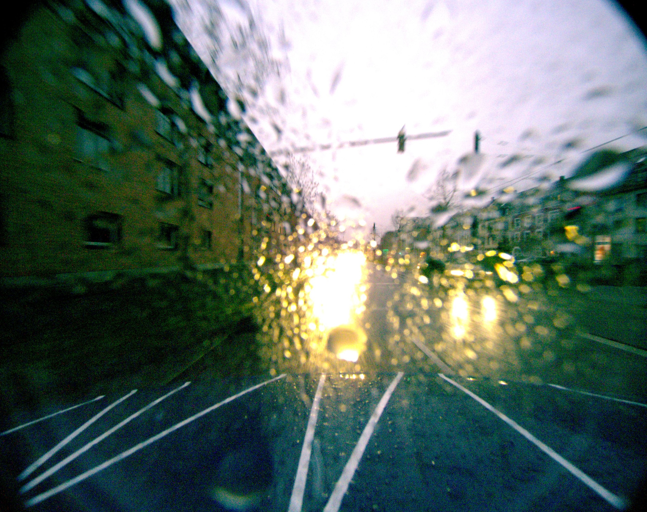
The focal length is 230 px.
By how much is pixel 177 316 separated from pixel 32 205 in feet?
24.2

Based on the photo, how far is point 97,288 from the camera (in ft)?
28.5

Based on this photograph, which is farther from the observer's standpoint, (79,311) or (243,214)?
(243,214)

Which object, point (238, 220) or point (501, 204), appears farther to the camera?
point (501, 204)

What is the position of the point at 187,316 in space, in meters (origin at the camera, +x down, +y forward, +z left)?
(1.30, 5.10, 3.08)

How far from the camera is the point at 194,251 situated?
15692mm

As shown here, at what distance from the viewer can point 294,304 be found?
775cm

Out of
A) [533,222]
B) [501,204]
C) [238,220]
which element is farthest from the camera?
[501,204]

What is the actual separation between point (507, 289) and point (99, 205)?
1745 centimetres

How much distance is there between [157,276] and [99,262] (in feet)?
10.4

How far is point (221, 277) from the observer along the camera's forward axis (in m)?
13.8

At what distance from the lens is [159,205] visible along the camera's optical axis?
12.7 meters

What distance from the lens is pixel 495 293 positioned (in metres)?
9.05

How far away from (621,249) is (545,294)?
138 ft

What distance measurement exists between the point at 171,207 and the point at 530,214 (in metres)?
63.1

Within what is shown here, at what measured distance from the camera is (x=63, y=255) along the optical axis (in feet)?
27.3

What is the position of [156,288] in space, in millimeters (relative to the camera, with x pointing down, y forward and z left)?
(1228, 9498, 7030)

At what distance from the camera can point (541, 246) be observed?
45229 millimetres

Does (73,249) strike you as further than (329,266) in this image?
No

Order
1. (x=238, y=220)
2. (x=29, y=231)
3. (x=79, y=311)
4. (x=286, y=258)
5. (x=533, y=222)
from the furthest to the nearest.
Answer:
1. (x=533, y=222)
2. (x=286, y=258)
3. (x=238, y=220)
4. (x=29, y=231)
5. (x=79, y=311)

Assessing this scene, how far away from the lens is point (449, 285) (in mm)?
10330

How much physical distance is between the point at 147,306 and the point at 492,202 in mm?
82298

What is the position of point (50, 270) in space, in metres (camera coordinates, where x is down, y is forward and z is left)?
(0.42, 7.93, 9.59)
